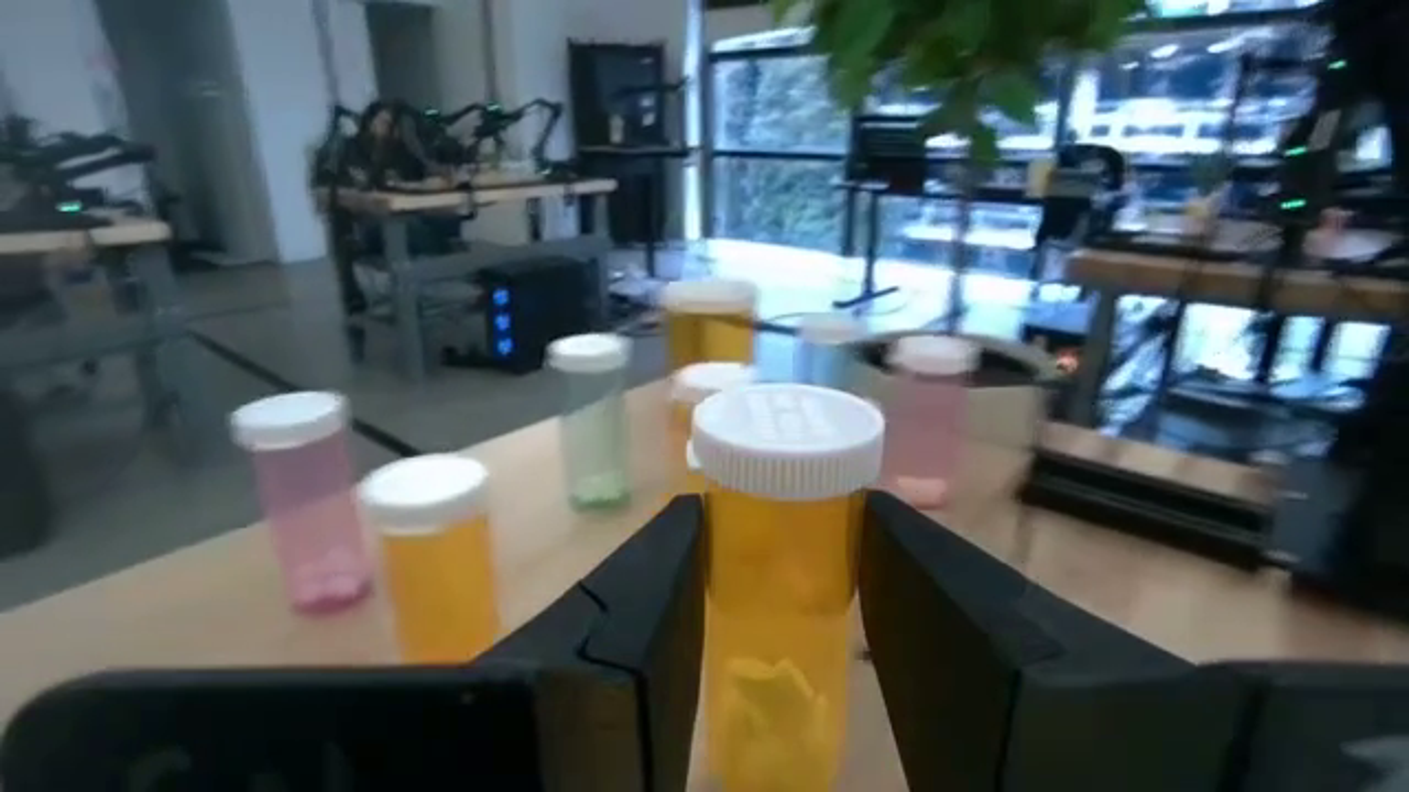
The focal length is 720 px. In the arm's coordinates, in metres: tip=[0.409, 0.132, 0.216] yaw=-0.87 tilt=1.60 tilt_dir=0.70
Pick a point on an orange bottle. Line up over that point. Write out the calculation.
Orange bottle: at (784, 559)
Spot straight below the gripper: (777, 527)
Gap right in the picture ~ -0.001 m
Gap up in the picture ~ -0.010 m
Picture right, in the arm's axes = (cos(yaw), sin(yaw)) = (cos(-0.87), sin(-0.87)) = (0.645, -0.764)
Picture up, in the arm's axes = (-sin(yaw), cos(yaw)) = (0.764, 0.645)
Move = gap right * picture right + gap up * picture up = -0.001 * (0.645, -0.764) + (-0.010) * (0.764, 0.645) = (-0.008, -0.006) m
New position = tip + move = (0.409, 0.132) + (-0.008, -0.006) = (0.401, 0.126) m
Distance to move = sqrt((-0.008)**2 + (-0.006)**2) = 0.010 m
Lined up before the move (within 0.02 m)? 0.010 < 0.02, so yes
